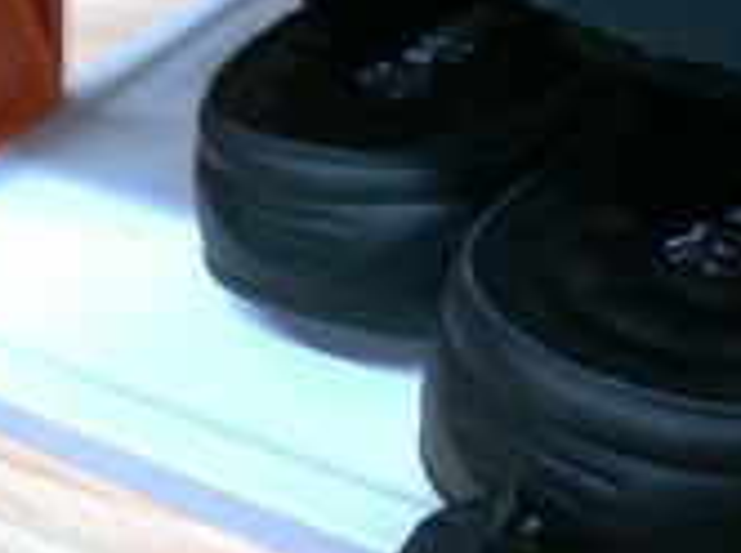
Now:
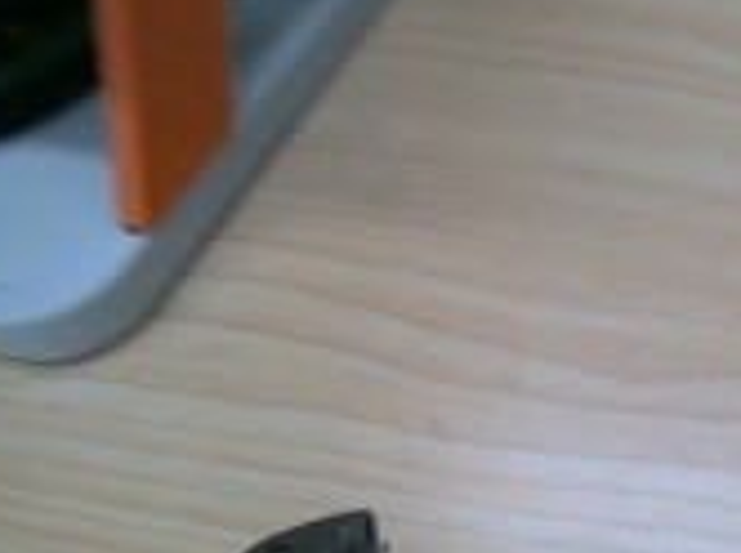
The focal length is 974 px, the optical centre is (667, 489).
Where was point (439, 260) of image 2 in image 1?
out of view
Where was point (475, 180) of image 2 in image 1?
out of view
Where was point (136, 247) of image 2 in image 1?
out of view
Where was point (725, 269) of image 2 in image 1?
out of view
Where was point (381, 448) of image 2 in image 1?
out of view
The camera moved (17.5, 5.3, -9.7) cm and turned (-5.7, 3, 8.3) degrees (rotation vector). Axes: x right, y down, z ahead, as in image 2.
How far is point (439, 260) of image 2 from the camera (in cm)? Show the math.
Same point in image 1: out of view, so can't triangulate
Depth by eye ≈ 22.2 cm
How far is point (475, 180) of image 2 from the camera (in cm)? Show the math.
Same point in image 1: out of view, so can't triangulate
Depth by eye ≈ 23.6 cm
